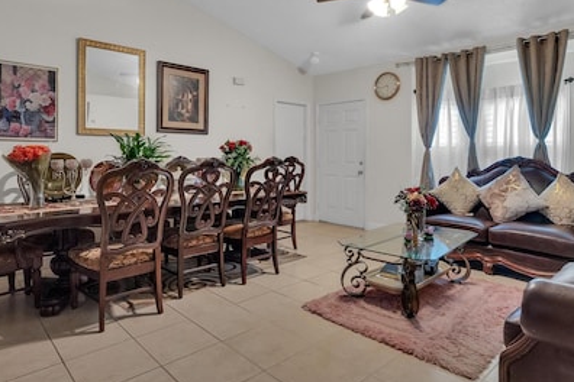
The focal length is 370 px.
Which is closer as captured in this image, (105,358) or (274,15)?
(105,358)

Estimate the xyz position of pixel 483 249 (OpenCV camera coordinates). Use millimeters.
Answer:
(1912, 548, 3859)

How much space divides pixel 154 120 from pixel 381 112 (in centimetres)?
325

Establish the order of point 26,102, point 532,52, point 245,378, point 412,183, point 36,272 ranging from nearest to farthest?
point 245,378 → point 36,272 → point 26,102 → point 532,52 → point 412,183

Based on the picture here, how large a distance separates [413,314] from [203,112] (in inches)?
135

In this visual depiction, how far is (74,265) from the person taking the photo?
257cm

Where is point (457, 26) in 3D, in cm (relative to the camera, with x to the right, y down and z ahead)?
(194, -192, 421)

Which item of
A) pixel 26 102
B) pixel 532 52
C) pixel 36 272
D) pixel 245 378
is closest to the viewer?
pixel 245 378

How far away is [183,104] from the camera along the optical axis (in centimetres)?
455

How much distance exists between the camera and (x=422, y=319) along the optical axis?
2.73 m

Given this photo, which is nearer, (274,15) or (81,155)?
(81,155)

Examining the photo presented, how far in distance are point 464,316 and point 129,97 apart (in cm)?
387

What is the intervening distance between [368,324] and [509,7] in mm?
3443

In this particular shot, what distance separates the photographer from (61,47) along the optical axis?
138 inches

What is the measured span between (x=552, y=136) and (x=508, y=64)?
1.05 meters

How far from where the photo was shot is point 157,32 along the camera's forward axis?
13.8 feet

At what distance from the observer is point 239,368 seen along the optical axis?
2.11 meters

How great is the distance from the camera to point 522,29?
417cm

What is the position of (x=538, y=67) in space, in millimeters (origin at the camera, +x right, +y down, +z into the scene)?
(2756, -1394, 4147)

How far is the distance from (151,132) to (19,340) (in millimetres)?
2612

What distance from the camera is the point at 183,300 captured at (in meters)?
2.97

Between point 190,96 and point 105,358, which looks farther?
point 190,96

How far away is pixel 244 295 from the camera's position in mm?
3095
